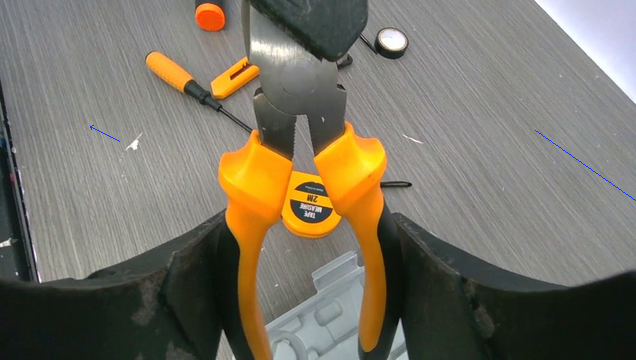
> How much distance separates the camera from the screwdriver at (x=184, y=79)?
33.7 centimeters
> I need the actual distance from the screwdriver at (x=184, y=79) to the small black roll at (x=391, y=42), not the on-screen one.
25.1 centimeters
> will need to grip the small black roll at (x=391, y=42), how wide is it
3.9 centimeters
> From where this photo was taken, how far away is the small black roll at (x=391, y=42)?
40.6 centimeters
